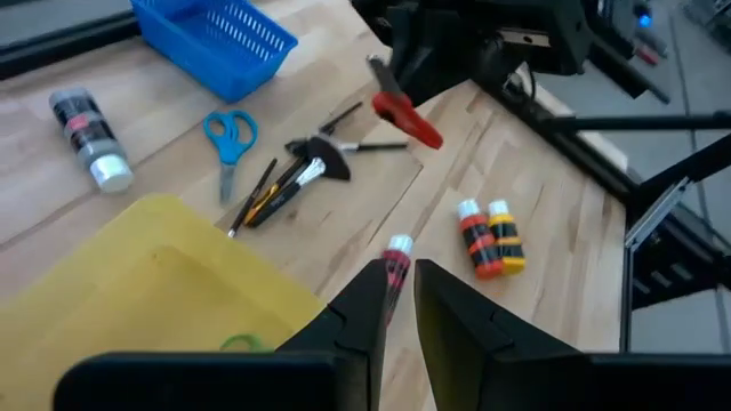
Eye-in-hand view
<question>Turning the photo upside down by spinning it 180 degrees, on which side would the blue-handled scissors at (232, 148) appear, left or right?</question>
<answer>right</answer>
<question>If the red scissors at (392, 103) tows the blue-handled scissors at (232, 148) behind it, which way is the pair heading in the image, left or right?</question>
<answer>right</answer>
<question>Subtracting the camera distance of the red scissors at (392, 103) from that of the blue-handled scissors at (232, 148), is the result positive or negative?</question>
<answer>positive</answer>
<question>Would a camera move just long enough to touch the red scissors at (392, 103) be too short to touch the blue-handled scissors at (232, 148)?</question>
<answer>yes</answer>
